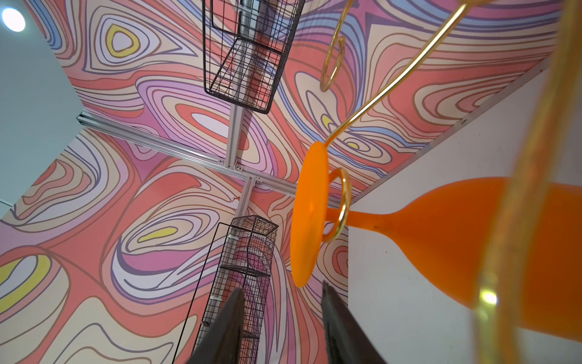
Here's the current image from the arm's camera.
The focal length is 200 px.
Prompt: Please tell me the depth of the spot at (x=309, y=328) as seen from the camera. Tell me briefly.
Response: That's 59.7 centimetres.

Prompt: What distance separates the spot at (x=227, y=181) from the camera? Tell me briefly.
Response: It's about 72.6 centimetres away.

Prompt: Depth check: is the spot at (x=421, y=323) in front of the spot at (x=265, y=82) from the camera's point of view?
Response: Yes

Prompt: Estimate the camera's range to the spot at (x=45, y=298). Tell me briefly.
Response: Looks like 46.9 centimetres.

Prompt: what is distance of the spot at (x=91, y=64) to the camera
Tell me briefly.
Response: Around 52.3 centimetres.

